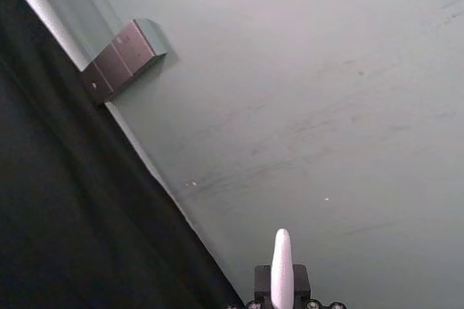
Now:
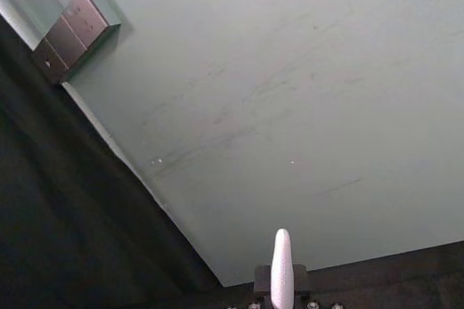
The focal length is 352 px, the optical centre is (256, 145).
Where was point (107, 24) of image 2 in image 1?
[154, 54]
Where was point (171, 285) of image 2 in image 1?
[196, 305]
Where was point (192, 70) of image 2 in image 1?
[233, 103]
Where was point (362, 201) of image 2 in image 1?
[395, 245]
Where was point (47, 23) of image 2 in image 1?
[97, 48]
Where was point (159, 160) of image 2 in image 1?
[194, 183]
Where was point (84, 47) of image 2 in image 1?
[130, 73]
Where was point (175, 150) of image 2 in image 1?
[210, 176]
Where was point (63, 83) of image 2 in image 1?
[107, 103]
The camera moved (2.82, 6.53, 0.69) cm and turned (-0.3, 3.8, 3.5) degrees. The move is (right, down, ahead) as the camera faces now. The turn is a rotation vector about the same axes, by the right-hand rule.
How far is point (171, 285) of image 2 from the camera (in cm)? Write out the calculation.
Same point in image 1: (196, 305)
Lens distortion: small
Corrected for the turn = (196, 305) rotated by (0.3, -3.8, -3.5) degrees = (182, 309)
Parallax in y = 309 - 285 = 24 px
Pixels from centre = 309 - 145 = 164 px
Depth = (focal length * move down - pixels from centre * move ahead) / parallax = (352 * 6.53 - 164 * 0.69) / 24 = (2298.56 - 113.16) / 24 = 2185.4 / 24 = 91.1 cm
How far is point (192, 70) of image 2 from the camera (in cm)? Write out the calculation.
Same point in image 1: (233, 103)
Lens distortion: small
Corrected for the turn = (233, 103) rotated by (0.3, -3.8, -3.5) degrees = (207, 103)
Parallax in y = 103 - 70 = 33 px
Pixels from centre = 103 - 145 = -42 px
Depth = (focal length * move down - pixels from centre * move ahead) / parallax = (352 * 6.53 - (-42) * 0.69) / 33 = (2298.56 - (-28.98)) / 33 = 2327.54 / 33 = 70.5 cm
